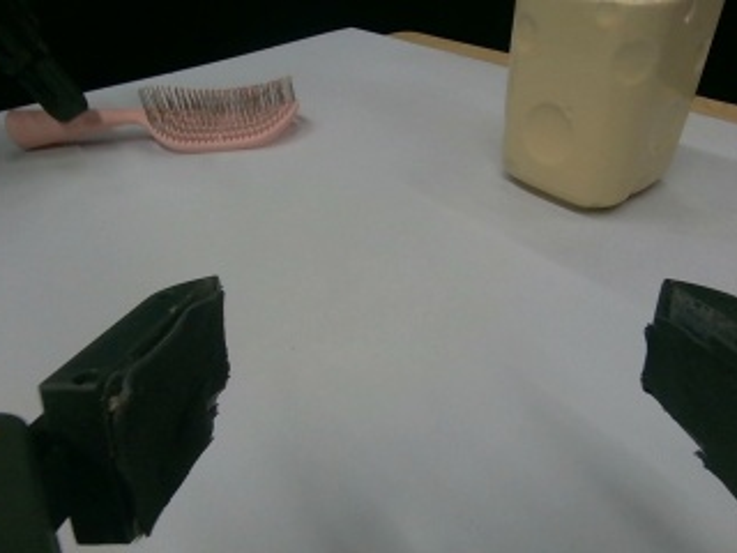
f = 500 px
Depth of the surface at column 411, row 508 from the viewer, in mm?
Somewhere near 159 mm.
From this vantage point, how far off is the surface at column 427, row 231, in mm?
Roughly 280 mm from the viewpoint.
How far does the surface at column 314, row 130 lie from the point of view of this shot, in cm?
Close to 40.5 cm.
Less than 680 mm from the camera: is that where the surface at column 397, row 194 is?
Yes
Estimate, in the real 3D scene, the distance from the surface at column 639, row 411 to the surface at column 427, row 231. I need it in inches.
Best guess: 5.6 in.
